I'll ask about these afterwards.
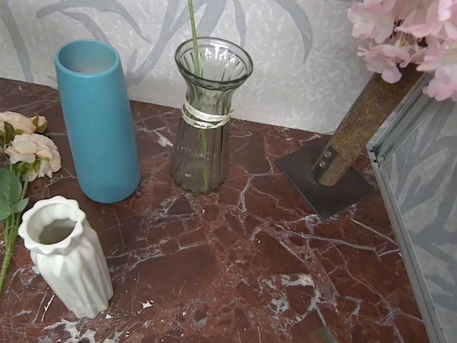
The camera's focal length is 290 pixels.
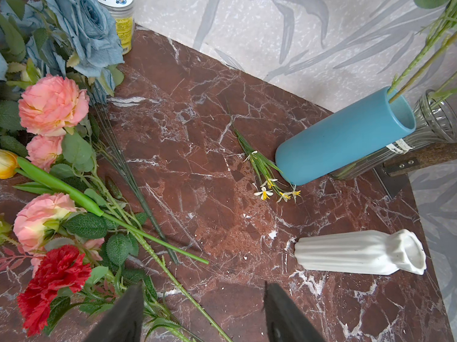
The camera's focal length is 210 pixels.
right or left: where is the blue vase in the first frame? left
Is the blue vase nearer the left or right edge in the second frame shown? right
